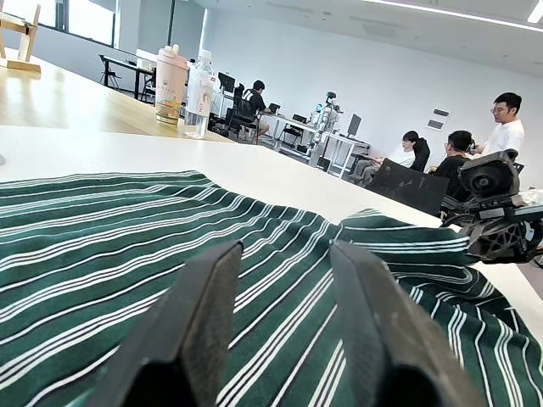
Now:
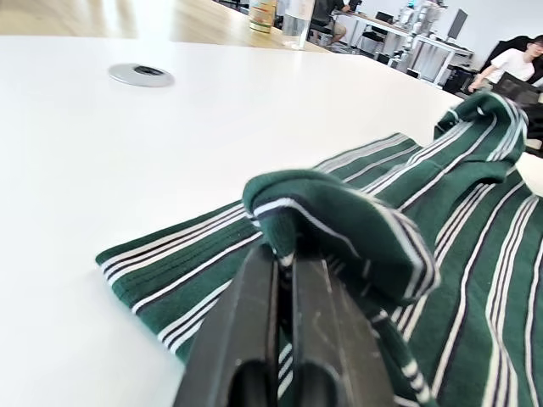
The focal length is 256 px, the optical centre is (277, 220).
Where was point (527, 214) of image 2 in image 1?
hidden
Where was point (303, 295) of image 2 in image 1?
on the gripper
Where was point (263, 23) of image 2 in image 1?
[168, 116]
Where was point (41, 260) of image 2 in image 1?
out of view
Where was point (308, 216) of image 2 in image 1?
moved
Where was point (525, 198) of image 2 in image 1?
hidden
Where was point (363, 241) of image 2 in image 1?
moved
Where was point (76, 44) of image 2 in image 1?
out of view
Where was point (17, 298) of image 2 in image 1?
out of view
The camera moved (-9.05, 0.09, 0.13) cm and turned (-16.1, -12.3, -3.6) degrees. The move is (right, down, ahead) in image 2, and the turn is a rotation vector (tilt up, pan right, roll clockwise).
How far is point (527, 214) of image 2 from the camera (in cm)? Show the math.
Match in image 1: hidden, so can't triangulate
Depth by eye ≈ 22.5 cm
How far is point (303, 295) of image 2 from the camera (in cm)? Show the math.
Match in image 1: it moves with the camera, so can't triangulate
Depth by eye ≈ 6.3 cm
